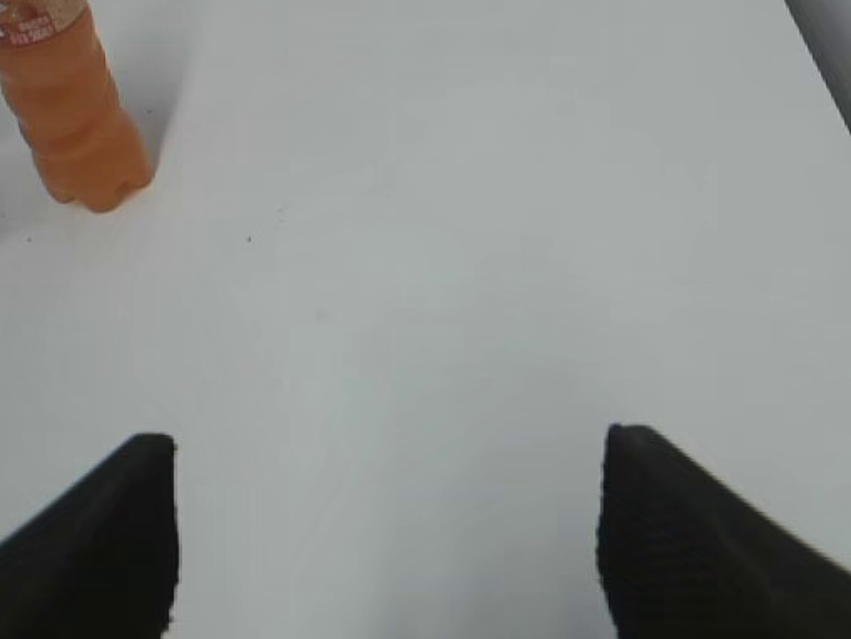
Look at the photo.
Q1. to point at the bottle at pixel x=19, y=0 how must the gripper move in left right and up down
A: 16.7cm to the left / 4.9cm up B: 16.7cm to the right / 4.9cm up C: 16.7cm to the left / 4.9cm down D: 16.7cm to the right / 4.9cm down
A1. A

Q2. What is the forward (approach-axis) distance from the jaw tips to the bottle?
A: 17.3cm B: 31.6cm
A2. B

